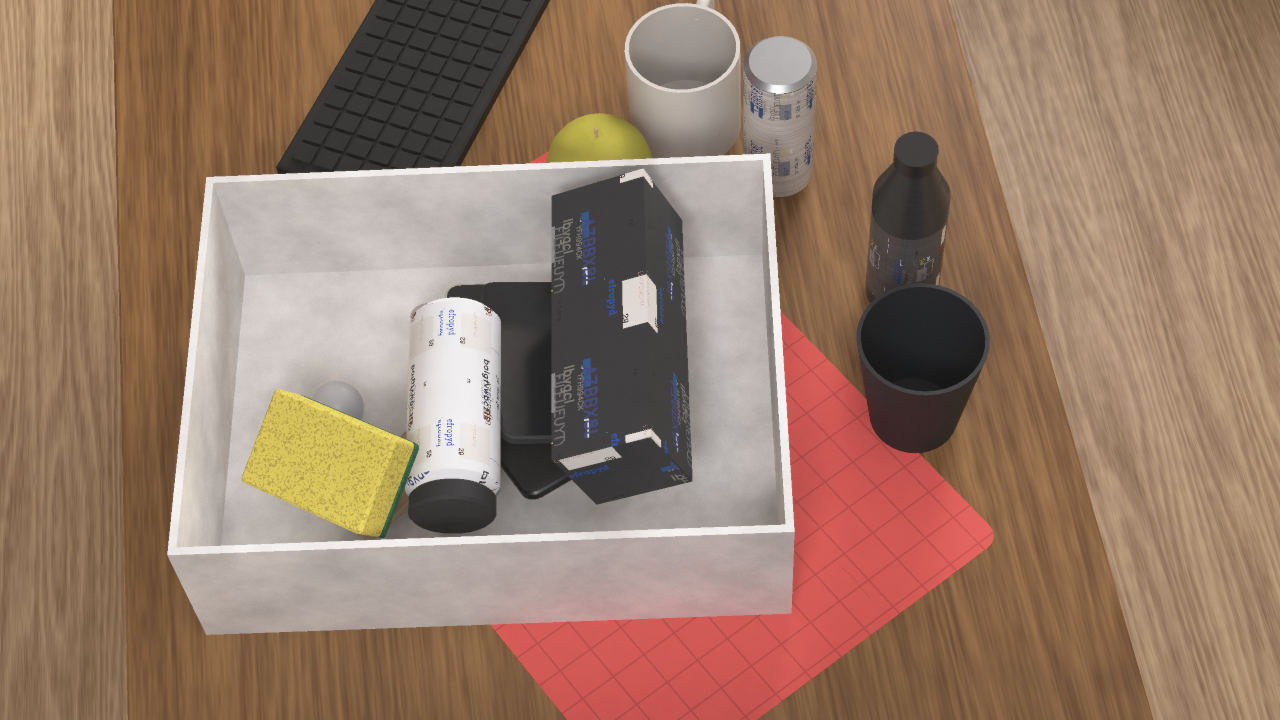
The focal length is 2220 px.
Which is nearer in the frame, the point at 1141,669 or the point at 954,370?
the point at 954,370

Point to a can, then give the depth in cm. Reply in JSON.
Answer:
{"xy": [781, 110], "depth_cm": 159.9}

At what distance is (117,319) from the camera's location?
2.45 metres

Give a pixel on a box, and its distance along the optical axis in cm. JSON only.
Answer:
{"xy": [619, 339], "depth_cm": 146.1}

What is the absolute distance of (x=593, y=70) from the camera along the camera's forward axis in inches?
69.60

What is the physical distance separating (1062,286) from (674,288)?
3.266 feet

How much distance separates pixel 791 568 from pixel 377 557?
0.882 ft

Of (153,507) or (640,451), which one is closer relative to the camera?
(640,451)

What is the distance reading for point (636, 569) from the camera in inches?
57.01

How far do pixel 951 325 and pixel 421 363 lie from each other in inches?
14.45

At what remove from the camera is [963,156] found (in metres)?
1.71

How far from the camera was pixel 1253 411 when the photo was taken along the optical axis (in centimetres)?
232.6

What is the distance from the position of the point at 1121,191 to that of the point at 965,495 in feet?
3.35

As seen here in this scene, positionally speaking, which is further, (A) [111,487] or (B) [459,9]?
(A) [111,487]

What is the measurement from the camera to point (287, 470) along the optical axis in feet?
4.82

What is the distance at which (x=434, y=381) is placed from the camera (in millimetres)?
1488

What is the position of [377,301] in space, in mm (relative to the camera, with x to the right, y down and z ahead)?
(-196, -44, 1655)

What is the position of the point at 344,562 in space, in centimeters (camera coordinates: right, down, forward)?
(-19.0, 13.0, 143.1)

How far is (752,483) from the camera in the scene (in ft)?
5.12
